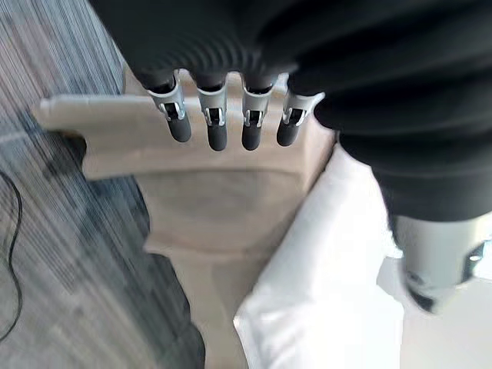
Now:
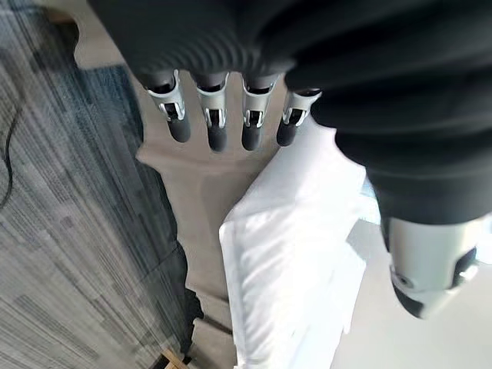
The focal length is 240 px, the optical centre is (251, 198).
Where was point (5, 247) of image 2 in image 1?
[18, 351]
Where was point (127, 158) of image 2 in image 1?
[137, 239]
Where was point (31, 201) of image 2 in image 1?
[44, 299]
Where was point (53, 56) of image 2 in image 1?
[64, 160]
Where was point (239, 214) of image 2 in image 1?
[252, 310]
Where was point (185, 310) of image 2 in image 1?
out of view
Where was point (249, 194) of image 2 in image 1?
[261, 286]
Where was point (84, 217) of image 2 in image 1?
[95, 305]
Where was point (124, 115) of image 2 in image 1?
[132, 201]
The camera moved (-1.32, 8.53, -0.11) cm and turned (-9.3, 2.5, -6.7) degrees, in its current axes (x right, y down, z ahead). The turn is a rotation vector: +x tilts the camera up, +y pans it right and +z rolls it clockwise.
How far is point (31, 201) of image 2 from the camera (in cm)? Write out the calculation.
In image 1: (44, 299)
Lens distortion: small
Without the rotation = (44, 299) rotated by (9.3, -2.5, 6.7) degrees = (27, 234)
Disparity in y = 234 - 201 = 33 px
Pixels from centre = 234 - 198 = 36 px
Depth = (focal length × move down - pixels from centre × move ahead) / disparity = (240 × 8.53 - 36 × (-0.11)) / 33 = (2047.2 - (-3.96)) / 33 = 2051.16 / 33 = 62.2 cm
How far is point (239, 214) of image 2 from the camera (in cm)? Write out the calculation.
In image 1: (252, 310)
Lens distortion: small
Without the rotation = (252, 310) rotated by (9.3, -2.5, 6.7) degrees = (232, 265)
Disparity in y = 265 - 214 = 51 px
Pixels from centre = 265 - 198 = 67 px
Depth = (focal length × move down - pixels from centre × move ahead) / disparity = (240 × 8.53 - 67 × (-0.11)) / 51 = (2047.2 - (-7.37)) / 51 = 2054.57 / 51 = 40.3 cm
